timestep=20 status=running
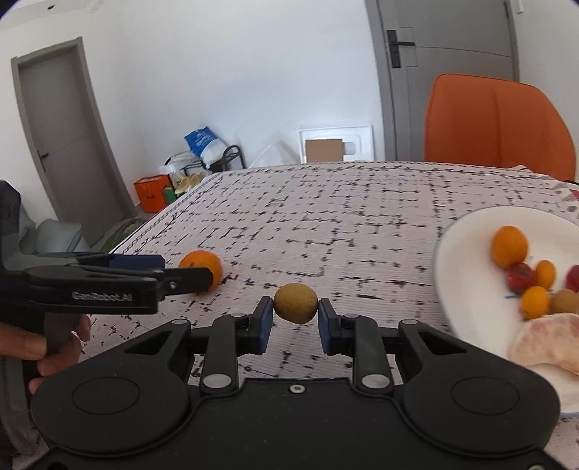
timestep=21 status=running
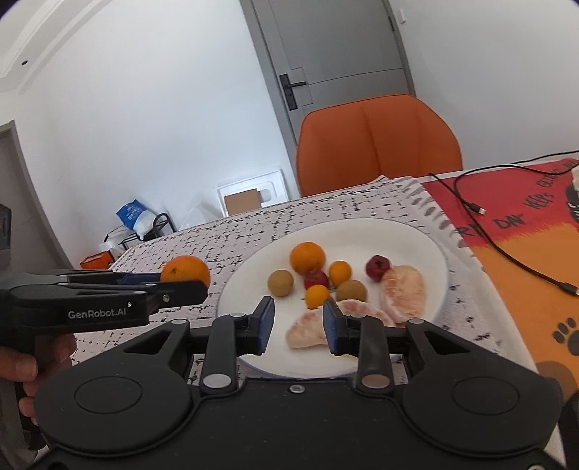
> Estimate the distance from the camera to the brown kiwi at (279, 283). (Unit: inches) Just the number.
10.5
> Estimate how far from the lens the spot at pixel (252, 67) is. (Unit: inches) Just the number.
55.3
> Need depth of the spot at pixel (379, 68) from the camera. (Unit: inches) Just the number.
53.2
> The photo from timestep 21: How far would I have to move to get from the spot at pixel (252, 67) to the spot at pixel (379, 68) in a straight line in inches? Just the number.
30.7
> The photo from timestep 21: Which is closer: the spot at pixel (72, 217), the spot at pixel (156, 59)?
spot at pixel (156, 59)
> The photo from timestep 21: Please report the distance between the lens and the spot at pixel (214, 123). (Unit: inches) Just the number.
62.7
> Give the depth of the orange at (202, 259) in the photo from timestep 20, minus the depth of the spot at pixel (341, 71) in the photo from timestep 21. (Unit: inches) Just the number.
-45.3
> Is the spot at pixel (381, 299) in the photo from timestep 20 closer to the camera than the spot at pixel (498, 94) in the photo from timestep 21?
yes
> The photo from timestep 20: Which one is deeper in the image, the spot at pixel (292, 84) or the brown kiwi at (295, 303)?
spot at pixel (292, 84)
